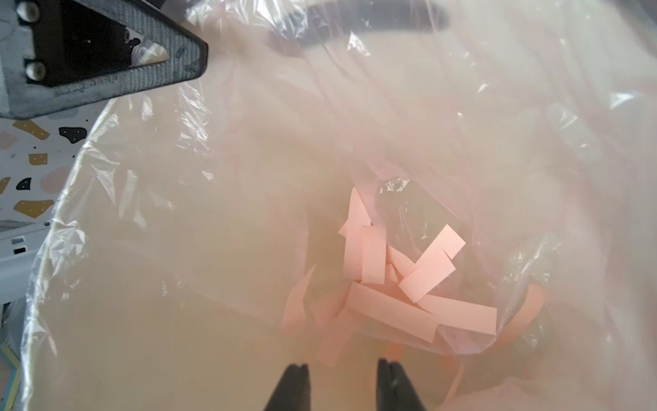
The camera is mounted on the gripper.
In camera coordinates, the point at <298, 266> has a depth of 27.9 centimetres.
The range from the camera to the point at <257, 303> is 26.0 centimetres.
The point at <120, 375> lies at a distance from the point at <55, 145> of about 58.4 centimetres.
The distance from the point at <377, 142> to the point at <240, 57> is 9.1 centimetres.
